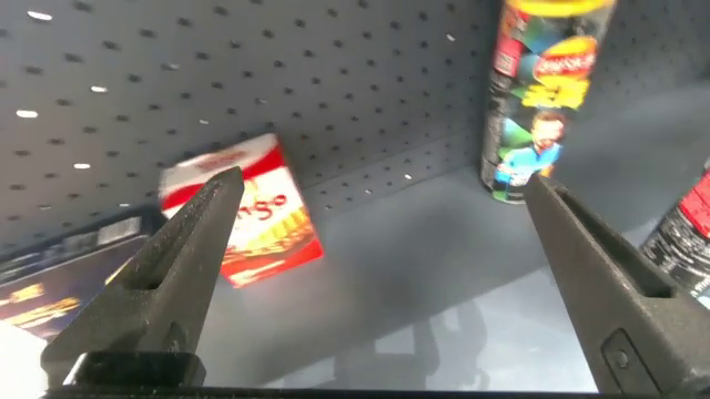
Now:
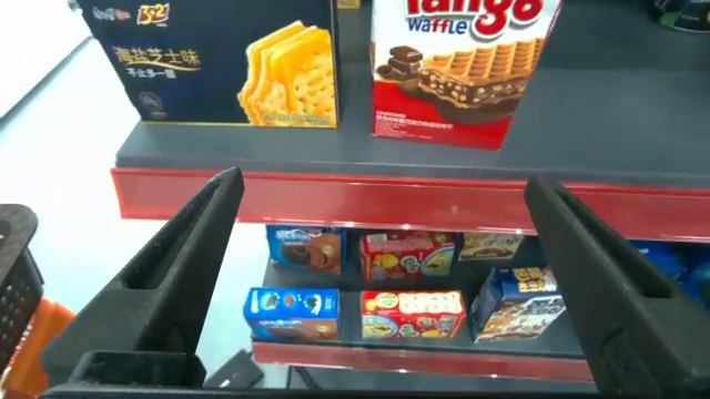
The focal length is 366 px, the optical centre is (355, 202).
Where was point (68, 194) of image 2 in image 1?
out of view
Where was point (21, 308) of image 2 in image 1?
out of view
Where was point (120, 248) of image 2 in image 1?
out of view
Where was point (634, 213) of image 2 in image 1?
out of view
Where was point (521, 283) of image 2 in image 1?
out of view
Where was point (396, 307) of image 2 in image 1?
out of view
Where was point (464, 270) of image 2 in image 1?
out of view
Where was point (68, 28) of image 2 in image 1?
out of view
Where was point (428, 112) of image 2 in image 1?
out of view
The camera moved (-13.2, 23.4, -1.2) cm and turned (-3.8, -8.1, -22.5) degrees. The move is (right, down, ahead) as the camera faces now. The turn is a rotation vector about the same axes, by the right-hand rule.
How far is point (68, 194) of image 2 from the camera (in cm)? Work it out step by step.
Same point in image 1: out of view, so can't triangulate
Depth ≈ 153.0 cm
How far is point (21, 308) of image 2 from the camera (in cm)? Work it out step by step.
Same point in image 1: out of view, so can't triangulate
Depth ≈ 30.5 cm
